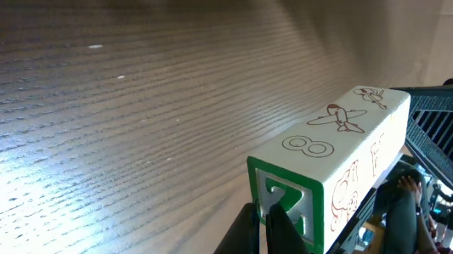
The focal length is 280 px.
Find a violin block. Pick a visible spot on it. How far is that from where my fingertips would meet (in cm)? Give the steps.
Where the fingertips would meet: pixel (260, 217), depth ≈ 9.5 cm
Violin block: pixel (317, 166), depth ≈ 8.9 cm
Forward = object depth - fingertip depth = 8.9 - 9.5 = -0.6 cm
Right of the fingertips ≈ 1.8 cm
Down from the fingertips ≈ -1.9 cm
Straight-line distance = √(forward² + right² + down²) = √((-0.6)² + 1.8² + (-1.9)²) = 2.7 cm
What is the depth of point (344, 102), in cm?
13.2
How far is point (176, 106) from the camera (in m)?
0.164
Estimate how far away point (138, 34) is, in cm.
13.6
